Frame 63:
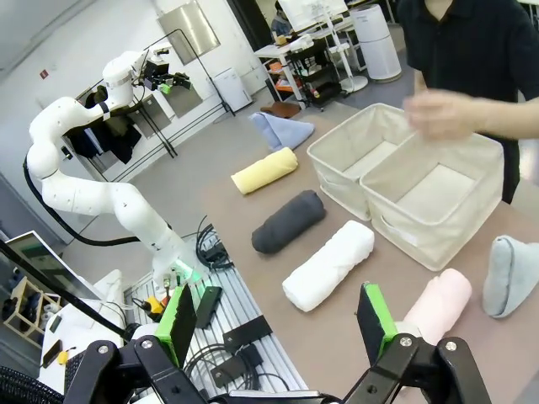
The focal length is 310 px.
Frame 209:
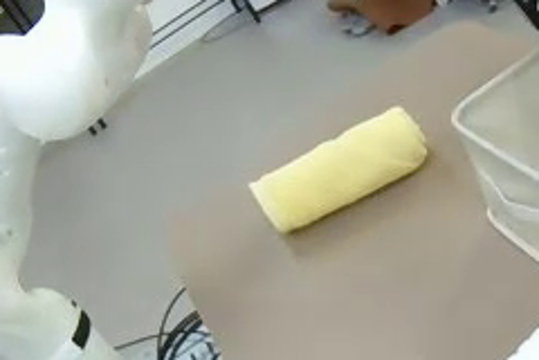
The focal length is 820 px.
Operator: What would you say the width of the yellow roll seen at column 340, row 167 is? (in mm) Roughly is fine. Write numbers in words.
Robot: eighty-three millimetres
